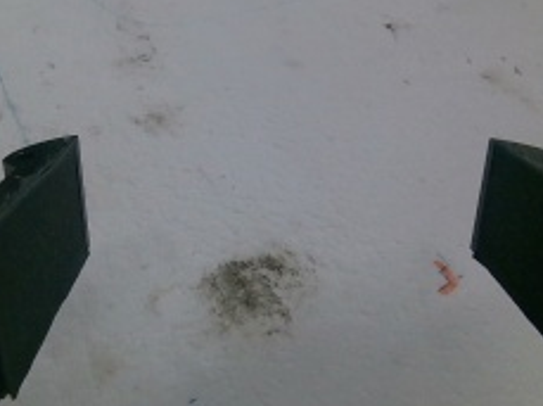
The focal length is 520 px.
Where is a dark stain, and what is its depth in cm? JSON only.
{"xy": [254, 286], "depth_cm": 14.1}
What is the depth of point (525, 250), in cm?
9.0
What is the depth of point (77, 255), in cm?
10.0
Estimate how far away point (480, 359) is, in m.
0.13
